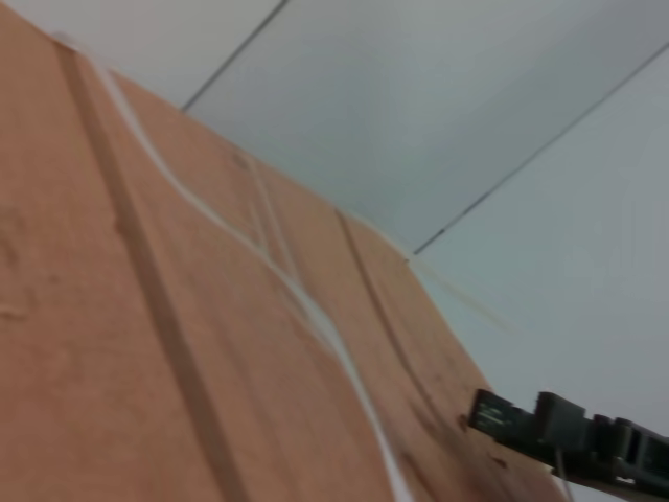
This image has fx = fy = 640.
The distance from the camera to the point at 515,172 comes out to 73.7 cm.
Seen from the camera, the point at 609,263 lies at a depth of 71.9 cm.
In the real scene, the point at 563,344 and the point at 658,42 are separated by 34.1 cm, point to point.
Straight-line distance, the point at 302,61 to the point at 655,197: 40.9 cm.
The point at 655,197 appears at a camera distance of 70.1 cm.
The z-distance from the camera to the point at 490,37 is 65.9 cm.
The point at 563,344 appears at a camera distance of 73.4 cm.
